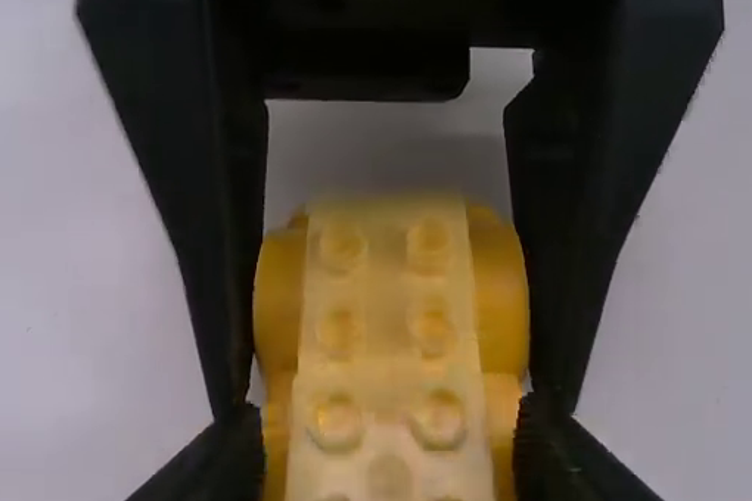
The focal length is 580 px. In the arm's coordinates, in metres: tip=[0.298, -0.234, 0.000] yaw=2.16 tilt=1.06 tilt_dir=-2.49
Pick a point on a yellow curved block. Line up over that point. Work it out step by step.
Yellow curved block: at (392, 302)
Where the gripper would land: (390, 429)
Error right in the image ≈ 0.001 m
Error up in the image ≈ 0.020 m
Image right, in the arm's axes = (cos(yaw), sin(yaw)) = (cos(2.16), sin(2.16)) = (-0.556, 0.831)
Image up, in the arm's axes = (-sin(yaw), cos(yaw)) = (-0.831, -0.556)
Move = error right · image right + error up · image up = 0.001 · (-0.556, 0.831) + 0.020 · (-0.831, -0.556) = (-0.017, -0.010) m
Goal = tip + move = (0.298, -0.234) + (-0.017, -0.010) = (0.281, -0.244) m
Distance to move = √((-0.017)² + (-0.010)²) = 0.01972 m
Already lined up (within 0.02 m)? 0.01972 < 0.02, so yes
